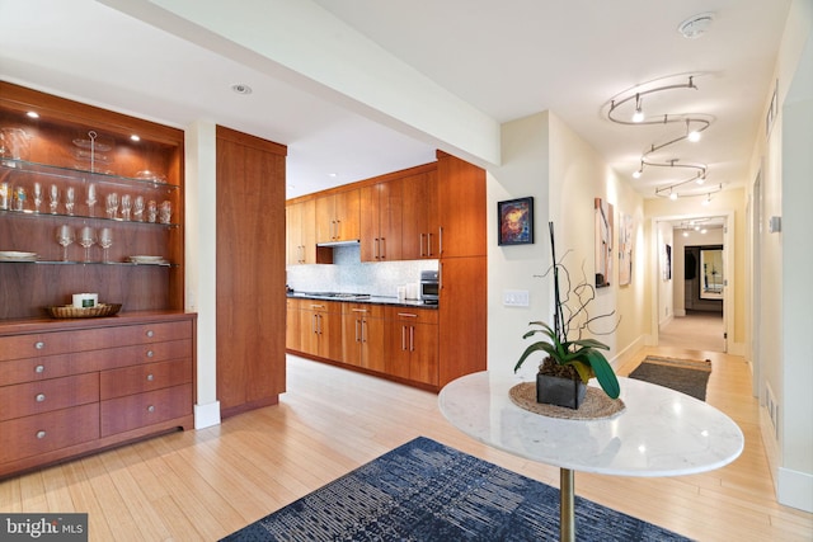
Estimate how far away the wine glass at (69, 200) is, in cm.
281.8
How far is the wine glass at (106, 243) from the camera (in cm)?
296.2
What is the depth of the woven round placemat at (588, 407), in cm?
129.5
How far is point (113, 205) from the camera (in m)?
3.020
